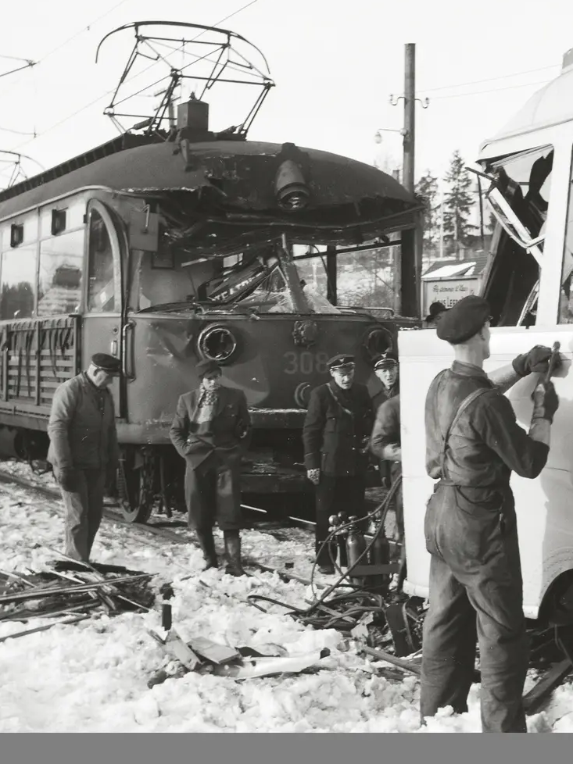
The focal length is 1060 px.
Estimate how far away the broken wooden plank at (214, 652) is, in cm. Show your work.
Opposite edges: (188, 642), (240, 660)
Actual size ≈ 26.5 cm
Size in pixels = √((240 - 188)² + (660 - 642)²) = 55 px
Distance = focal length × actual size / size in pixels = 1060 × 26.5 / 55 = 510.7 cm
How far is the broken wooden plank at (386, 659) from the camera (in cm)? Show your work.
Opposite edges: (358, 649), (420, 670)
Actual size ≈ 31.0 cm
Size in pixels = √((420 - 358)² + (670 - 649)²) = 65 px
Distance = focal length × actual size / size in pixels = 1060 × 31.0 / 65 = 505.5 cm
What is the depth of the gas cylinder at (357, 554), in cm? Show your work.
Opposite edges: (356, 529), (356, 586)
Actual size ≈ 35.6 cm
Size in pixels = 586 - 529 = 57 px
Distance = focal length × actual size / size in pixels = 1060 × 35.6 / 57 = 662.0 cm
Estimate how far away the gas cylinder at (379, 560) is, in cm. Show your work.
Opposite edges: (382, 529), (376, 590)
Actual size ≈ 35.0 cm
Size in pixels = √((382 - 376)² + (590 - 529)²) = 61 px
Distance = focal length × actual size / size in pixels = 1060 × 35.0 / 61 = 608.2 cm
